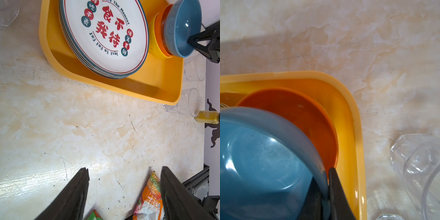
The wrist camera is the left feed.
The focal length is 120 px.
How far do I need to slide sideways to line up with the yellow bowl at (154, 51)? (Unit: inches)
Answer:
right by 3.5
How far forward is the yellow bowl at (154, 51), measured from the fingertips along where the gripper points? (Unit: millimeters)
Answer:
286
